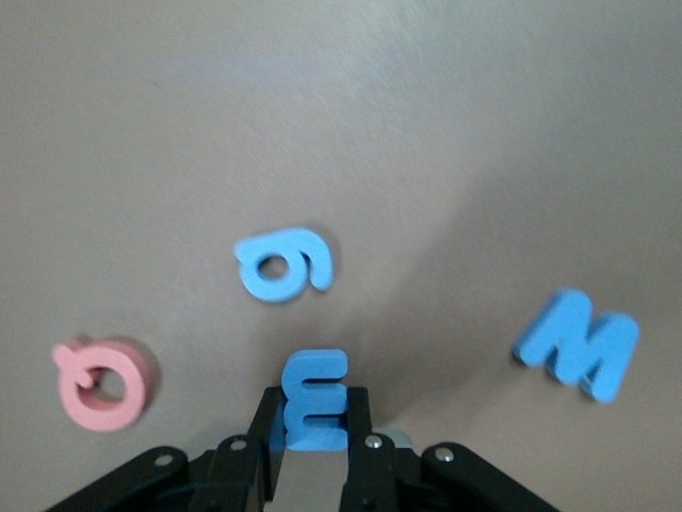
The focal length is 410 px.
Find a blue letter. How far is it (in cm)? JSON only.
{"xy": [588, 354], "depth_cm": 14.7}
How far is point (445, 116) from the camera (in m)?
0.148
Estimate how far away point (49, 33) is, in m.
0.148
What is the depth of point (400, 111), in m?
0.148
